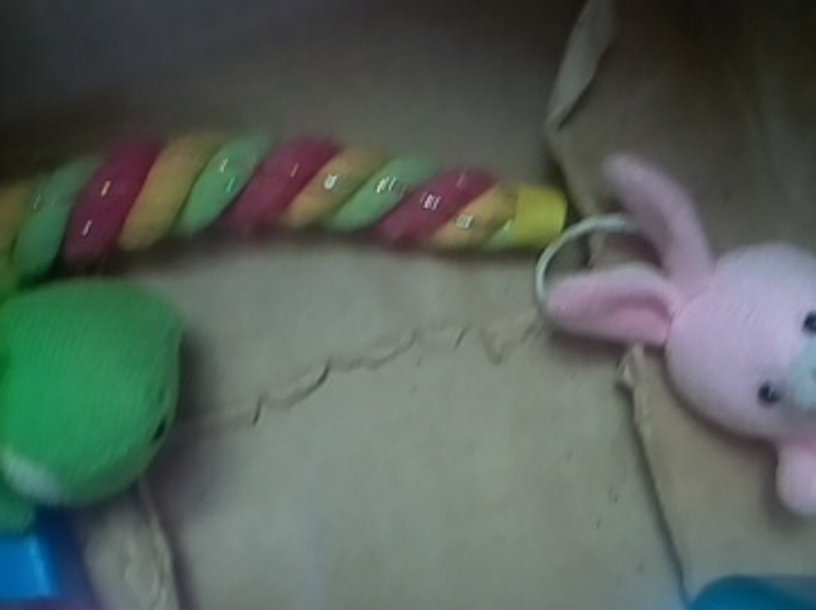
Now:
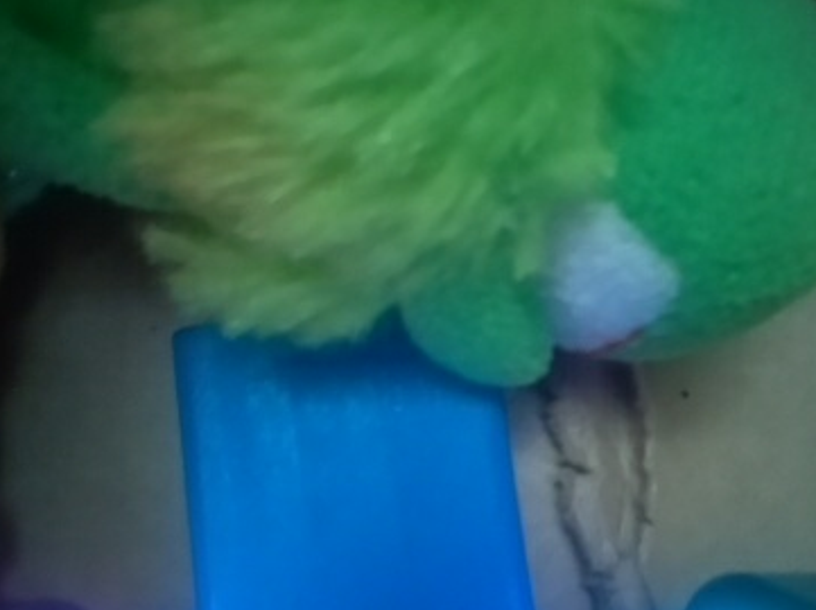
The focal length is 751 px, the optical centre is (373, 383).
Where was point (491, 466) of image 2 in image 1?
[40, 572]
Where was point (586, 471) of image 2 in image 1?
[129, 559]
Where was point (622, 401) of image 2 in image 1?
[158, 508]
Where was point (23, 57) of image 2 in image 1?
out of view
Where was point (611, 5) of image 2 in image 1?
out of view
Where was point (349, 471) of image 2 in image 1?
out of view
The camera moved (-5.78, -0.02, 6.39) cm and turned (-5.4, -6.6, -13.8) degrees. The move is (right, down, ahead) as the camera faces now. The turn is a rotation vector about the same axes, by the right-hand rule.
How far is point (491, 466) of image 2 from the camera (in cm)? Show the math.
Same point in image 1: (40, 572)
Lens distortion: small
Without the rotation = (40, 572) rotated by (5.4, 6.6, 13.8) degrees = (117, 423)
Shift in x = 117 - 491 = -374 px
Pixels from centre = 117 - 373 = -256 px
Depth = (focal length × move right - pixels from centre × move ahead) / shift = (751 × (-5.78) - (-256) × 6.39) / (-374) = (-4340.78 - (-1635.84)) / (-374) = -2704.94 / (-374) = 7.2 cm
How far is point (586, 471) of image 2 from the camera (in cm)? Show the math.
Same point in image 1: (129, 559)
Lens distortion: small
Without the rotation = (129, 559) rotated by (5.4, 6.6, 13.8) degrees = (199, 432)
Shift in x = 199 - 586 = -387 px
Pixels from centre = 199 - 373 = -174 px
Depth = (focal length × move right - pixels from centre × move ahead) / shift = (751 × (-5.78) - (-174) × 6.39) / (-387) = (-4340.78 - (-1111.86)) / (-387) = -3228.92 / (-387) = 8.3 cm
